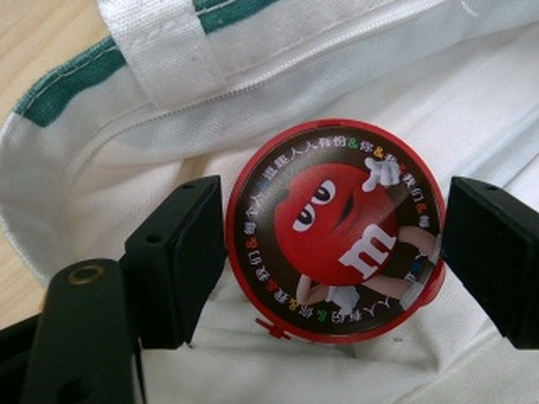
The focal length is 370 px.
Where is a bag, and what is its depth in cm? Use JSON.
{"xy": [514, 86], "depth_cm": 18.8}
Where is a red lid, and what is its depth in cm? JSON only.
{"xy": [336, 216], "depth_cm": 10.2}
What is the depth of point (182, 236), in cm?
7.3
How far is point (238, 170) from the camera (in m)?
0.143
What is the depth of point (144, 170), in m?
0.135
